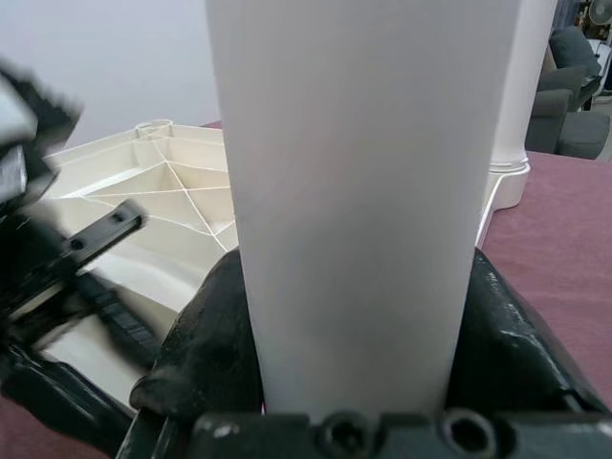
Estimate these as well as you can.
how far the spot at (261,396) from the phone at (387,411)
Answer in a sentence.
I'd need a view that shows the phone, and this one doesn't.
How far does the leg at (364,191) sit from the spot at (251,35)? Answer in a sentence.
A string stretched from the spot at (251,35) to the leg at (364,191) would measure 28 mm.
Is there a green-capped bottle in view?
No
